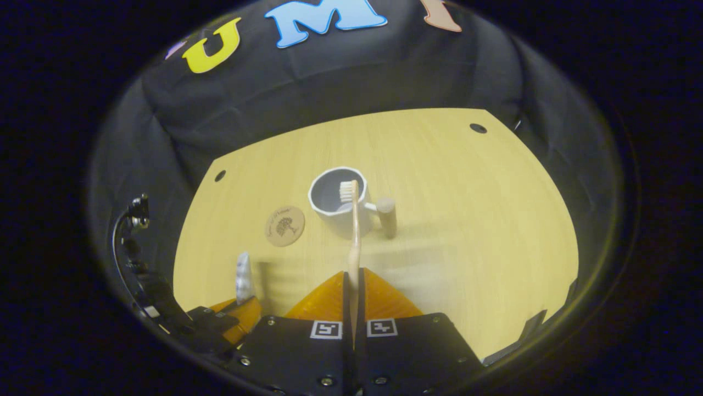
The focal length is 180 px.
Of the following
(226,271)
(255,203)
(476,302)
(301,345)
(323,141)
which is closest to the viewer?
(301,345)

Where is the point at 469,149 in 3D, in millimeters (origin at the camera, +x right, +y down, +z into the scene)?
(308, -189, 354)

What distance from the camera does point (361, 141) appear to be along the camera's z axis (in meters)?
0.437

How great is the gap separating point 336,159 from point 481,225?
352 millimetres

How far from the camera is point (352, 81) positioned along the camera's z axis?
0.433 m

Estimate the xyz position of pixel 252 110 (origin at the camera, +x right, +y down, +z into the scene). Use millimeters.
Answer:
(-372, -466, 523)

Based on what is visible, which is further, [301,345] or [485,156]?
[485,156]

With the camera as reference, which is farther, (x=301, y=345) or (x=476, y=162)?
(x=476, y=162)

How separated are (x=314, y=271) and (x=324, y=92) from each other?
1.987 ft

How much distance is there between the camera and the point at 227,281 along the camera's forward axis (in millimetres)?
283

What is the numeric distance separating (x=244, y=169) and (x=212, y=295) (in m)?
0.418

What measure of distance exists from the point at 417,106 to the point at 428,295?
0.655 meters

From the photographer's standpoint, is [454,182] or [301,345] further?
[454,182]

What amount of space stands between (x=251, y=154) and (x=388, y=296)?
0.627 metres

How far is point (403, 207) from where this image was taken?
1.018 feet

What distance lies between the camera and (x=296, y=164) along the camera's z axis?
431mm

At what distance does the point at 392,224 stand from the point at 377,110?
0.536 metres

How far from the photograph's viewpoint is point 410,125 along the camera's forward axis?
44.3 cm

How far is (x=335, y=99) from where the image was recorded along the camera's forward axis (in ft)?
1.645

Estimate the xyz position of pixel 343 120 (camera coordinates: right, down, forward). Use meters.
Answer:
(-0.012, -0.349, 0.518)

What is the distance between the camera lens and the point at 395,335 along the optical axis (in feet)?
0.203

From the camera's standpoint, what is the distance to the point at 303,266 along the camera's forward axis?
278 millimetres

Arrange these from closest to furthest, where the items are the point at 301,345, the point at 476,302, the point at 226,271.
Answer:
1. the point at 301,345
2. the point at 476,302
3. the point at 226,271
